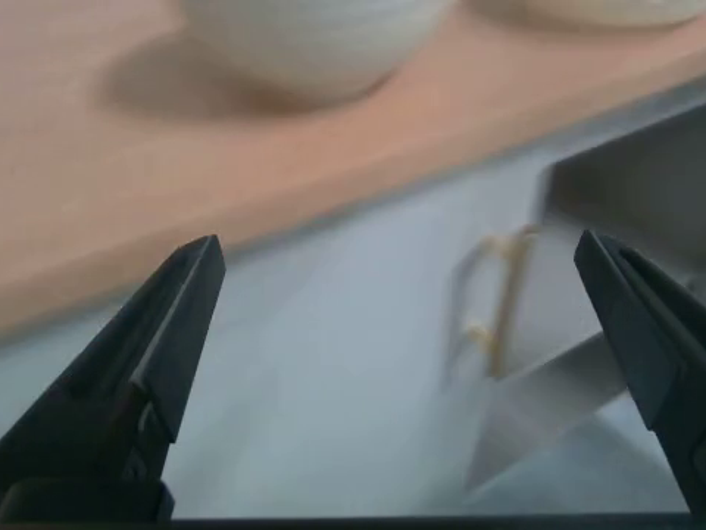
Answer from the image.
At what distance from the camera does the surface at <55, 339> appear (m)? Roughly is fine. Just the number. 0.19
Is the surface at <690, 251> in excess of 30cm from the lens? Yep
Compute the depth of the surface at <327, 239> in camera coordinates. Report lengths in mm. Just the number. 231
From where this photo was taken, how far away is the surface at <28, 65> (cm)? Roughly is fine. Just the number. 30
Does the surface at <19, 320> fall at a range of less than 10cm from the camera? Nope
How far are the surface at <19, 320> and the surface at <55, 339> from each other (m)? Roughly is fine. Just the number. 0.03
